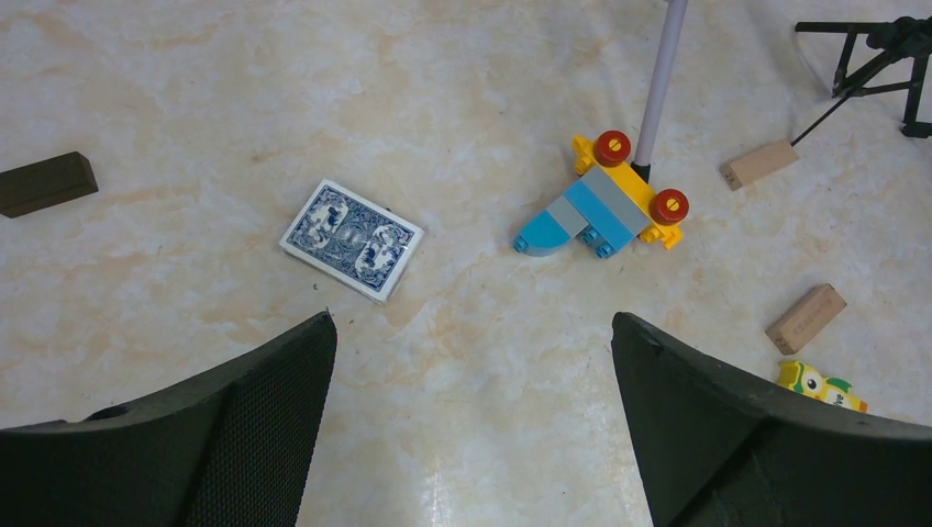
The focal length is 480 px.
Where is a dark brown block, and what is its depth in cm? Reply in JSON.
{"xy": [50, 181], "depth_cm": 34.4}
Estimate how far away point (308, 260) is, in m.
0.35
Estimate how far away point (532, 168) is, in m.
0.42
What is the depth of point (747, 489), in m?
0.08
